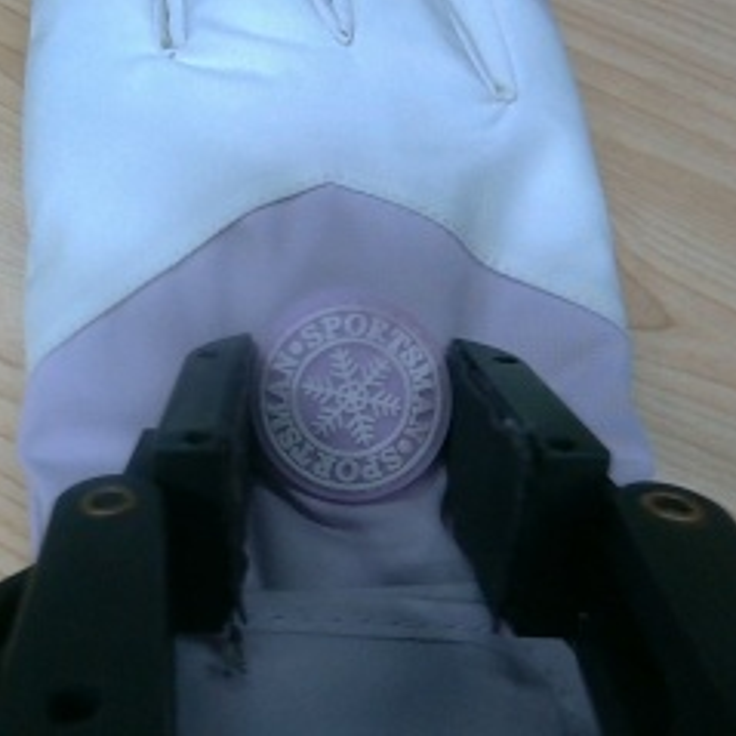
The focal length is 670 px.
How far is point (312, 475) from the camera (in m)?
0.09
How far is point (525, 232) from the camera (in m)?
0.11
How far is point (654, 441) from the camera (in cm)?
12.9
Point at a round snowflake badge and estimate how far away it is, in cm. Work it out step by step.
Location: (352, 395)
Edge pixels: (352, 306), (352, 500)
Size in pixels = 500 - 306 = 194 px
Actual size ≈ 2.7 cm
Distance from the camera = focal length × actual size / size in pixels = 670 × 2.7 / 194 = 9.3 cm
